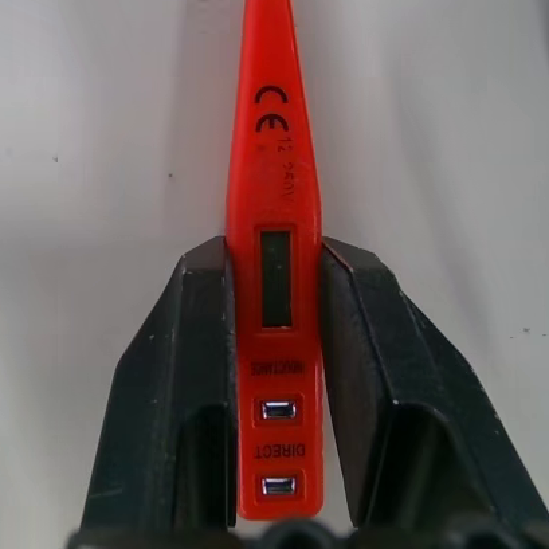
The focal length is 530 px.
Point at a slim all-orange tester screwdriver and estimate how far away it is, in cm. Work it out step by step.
Pixel: (271, 173)
Edge pixels: (225, 213), (319, 212)
Size in pixels = sqrt((319 - 225)**2 + (213 - 212)**2) = 94 px
Actual size ~ 1.6 cm
Depth = focal length * actual size / size in pixels = 530 * 1.6 / 94 = 9.0 cm
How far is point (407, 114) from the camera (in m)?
0.10
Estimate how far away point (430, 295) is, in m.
0.10
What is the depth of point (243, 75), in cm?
9.1
